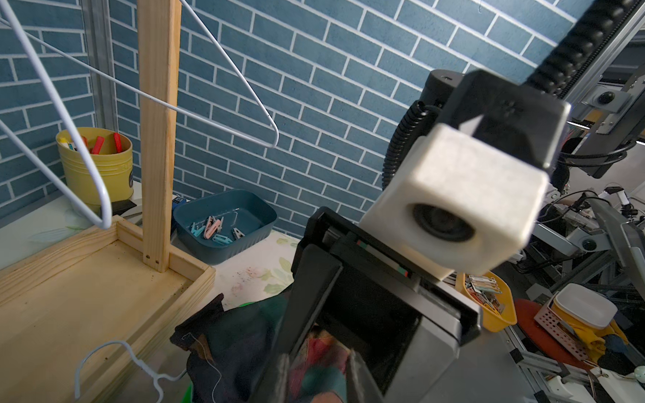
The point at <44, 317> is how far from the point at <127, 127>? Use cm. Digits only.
48.4
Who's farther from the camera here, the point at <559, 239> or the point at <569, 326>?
point at <569, 326>
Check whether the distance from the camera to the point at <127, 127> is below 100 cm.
yes
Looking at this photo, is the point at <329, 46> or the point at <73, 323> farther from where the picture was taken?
point at <329, 46>
